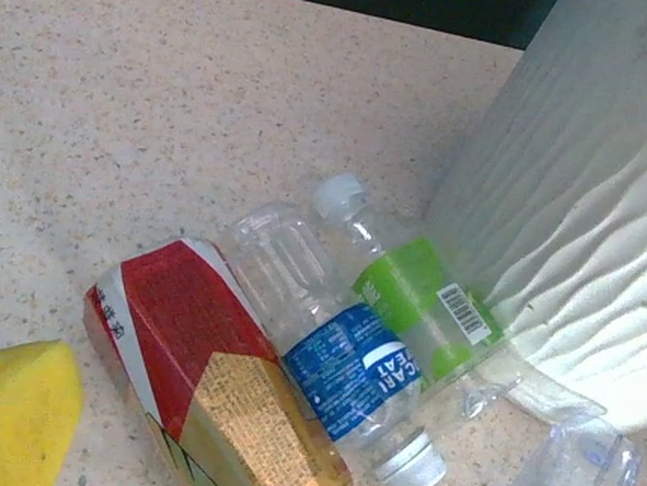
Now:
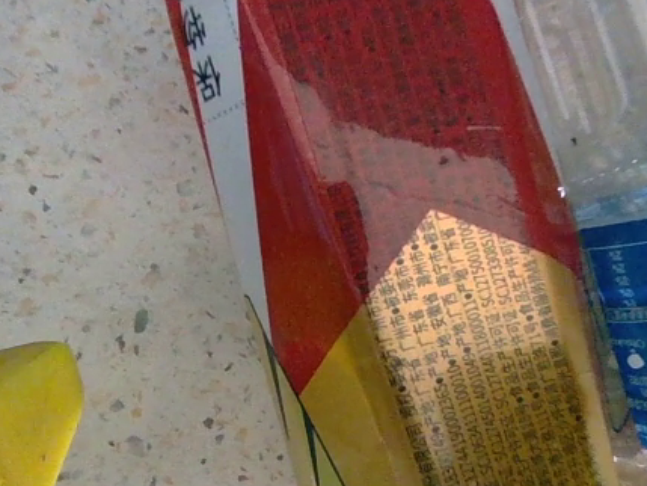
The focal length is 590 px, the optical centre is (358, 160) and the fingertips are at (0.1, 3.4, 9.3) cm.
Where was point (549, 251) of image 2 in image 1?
[261, 356]
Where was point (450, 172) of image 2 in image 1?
[217, 337]
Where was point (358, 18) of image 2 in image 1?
[172, 293]
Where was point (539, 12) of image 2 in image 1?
[245, 273]
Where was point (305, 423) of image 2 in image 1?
[183, 453]
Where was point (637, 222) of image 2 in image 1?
[299, 342]
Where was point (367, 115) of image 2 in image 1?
[182, 326]
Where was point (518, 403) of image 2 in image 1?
[261, 412]
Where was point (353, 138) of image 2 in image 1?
[179, 335]
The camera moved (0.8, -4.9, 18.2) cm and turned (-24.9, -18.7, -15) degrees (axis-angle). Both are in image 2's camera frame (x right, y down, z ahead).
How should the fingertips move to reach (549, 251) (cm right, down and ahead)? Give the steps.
Same point in image 1: (261, 356)
Lens distortion: small
Without the rotation = (261, 356) rotated by (24.9, 18.7, 15) degrees = (444, 88)
Shift in y = 88 - 251 = -163 px
Pixels from centre = 88 - 160 = -72 px
Depth = (focal length × move down - pixels from centre × move ahead) / shift = (590 × (-4.9) - (-72) × 18.2) / (-163) = (-2891 - (-1310.4)) / (-163) = -1580.6 / (-163) = 9.7 cm
Right of the camera = (x - centre x) × depth / focal length = (549 - 358) × 9.7 / 590 = 3.1 cm
Down from the camera = (y - centre y) × depth / focal length = (251 - 160) × 9.7 / 590 = 1.5 cm
From the fingertips = (right, down, depth) - fingertips = (3.1, 1.5, 9.7) - (0.1, 3.4, 9.3) = (3.0, -1.9, 0.4) cm
Would closing now pinch that exact spot? maybe
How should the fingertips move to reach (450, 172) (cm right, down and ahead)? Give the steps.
Same point in image 1: (217, 337)
Lens distortion: small
Without the rotation = (217, 337) rotated by (24.9, 18.7, 15) degrees = (409, 59)
Shift in y = 59 - 172 = -113 px
Pixels from centre = 59 - 160 = -101 px
Depth = (focal length × move down - pixels from centre × move ahead) / shift = (590 × (-4.9) - (-101) × 18.2) / (-113) = (-2891 - (-1838.2)) / (-113) = -1052.8 / (-113) = 9.3 cm
Right of the camera = (x - centre x) × depth / focal length = (450 - 358) × 9.3 / 590 = 1.5 cm
Down from the camera = (y - centre y) × depth / focal length = (172 - 160) × 9.3 / 590 = 0.2 cm
From the fingertips = (right, down, depth) - fingertips = (1.5, 0.2, 9.3) - (0.1, 3.4, 9.3) = (1.4, -3.2, 0.0) cm
Would closing now pinch that exact spot? no
